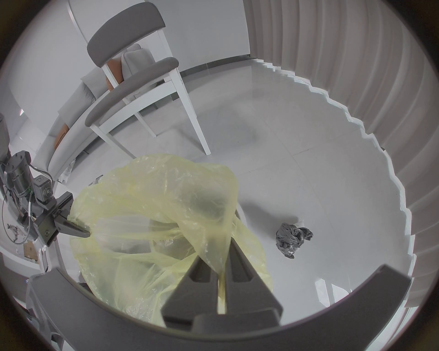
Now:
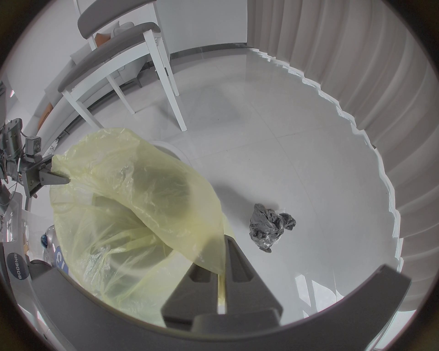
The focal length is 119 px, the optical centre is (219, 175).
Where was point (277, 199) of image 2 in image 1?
[297, 213]
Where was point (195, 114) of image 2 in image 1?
[216, 137]
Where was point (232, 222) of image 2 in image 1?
[260, 235]
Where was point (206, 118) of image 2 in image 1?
[226, 141]
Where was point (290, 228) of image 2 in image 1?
[309, 239]
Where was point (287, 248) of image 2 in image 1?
[307, 254]
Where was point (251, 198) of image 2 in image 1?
[275, 214]
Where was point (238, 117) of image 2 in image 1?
[255, 138]
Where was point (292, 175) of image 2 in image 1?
[308, 190]
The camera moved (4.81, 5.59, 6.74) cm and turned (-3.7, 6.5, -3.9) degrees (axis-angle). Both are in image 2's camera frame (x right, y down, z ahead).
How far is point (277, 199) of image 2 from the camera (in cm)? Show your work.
In image 1: (297, 213)
Lens distortion: too large to triangulate
Estimated depth: about 37.7 cm
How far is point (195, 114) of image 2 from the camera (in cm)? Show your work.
In image 1: (216, 137)
Lens distortion: too large to triangulate
Estimated depth: about 57.4 cm
